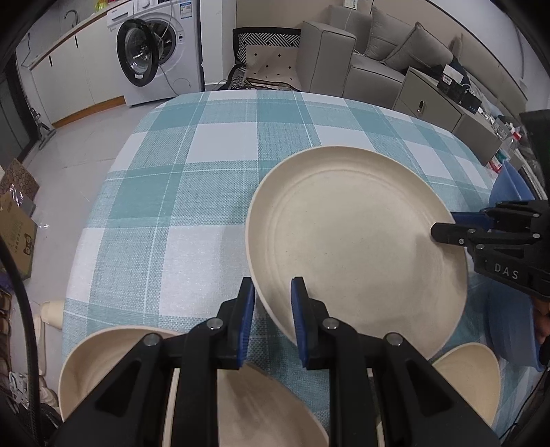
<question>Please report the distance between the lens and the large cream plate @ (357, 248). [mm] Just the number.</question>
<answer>160</answer>
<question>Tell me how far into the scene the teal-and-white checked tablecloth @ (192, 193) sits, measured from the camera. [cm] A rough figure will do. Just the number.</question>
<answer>18</answer>
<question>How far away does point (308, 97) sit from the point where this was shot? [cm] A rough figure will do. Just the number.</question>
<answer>29</answer>
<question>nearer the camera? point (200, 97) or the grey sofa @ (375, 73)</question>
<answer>point (200, 97)</answer>
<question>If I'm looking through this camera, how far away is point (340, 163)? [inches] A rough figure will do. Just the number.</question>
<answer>8</answer>
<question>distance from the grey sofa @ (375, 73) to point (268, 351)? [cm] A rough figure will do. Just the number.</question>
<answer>126</answer>
